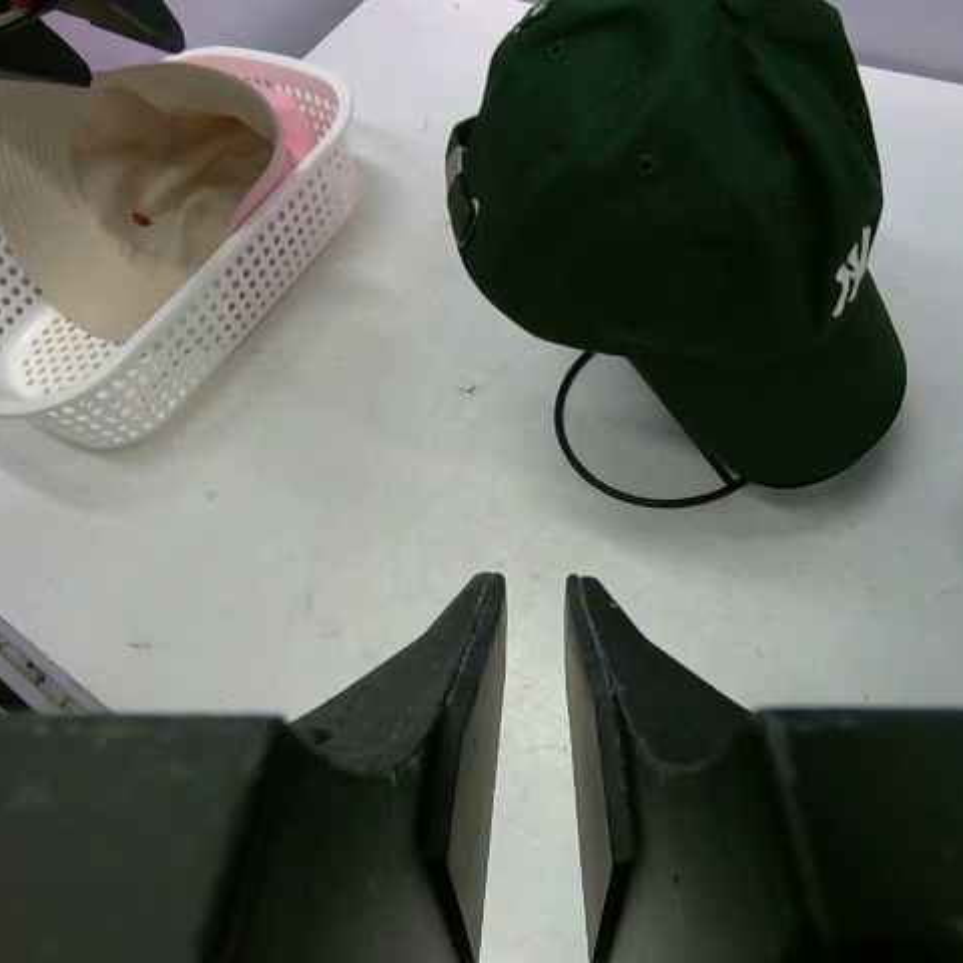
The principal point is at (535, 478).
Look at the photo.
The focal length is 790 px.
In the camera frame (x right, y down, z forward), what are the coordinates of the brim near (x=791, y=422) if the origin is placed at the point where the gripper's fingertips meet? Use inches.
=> (4.9, -1.8, 9.0)
